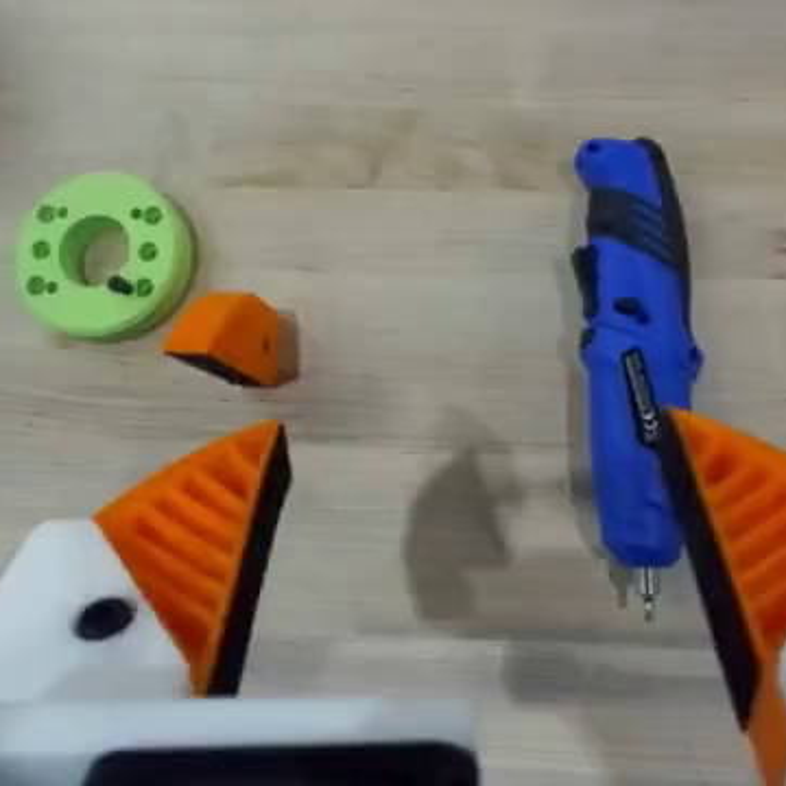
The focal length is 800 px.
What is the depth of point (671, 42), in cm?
42.5
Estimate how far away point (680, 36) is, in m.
0.426
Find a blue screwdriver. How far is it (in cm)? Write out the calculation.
Pixel: (638, 350)
Endpoints: (622, 141), (661, 569)
Size in pixels = sqrt((661 - 622)^2 + (569 - 141)^2) = 430 px
Real size ≈ 20.0 cm
Distance = focal length * real size / size in pixels = 800 * 20.0 / 430 = 37.2 cm
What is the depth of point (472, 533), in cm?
39.1
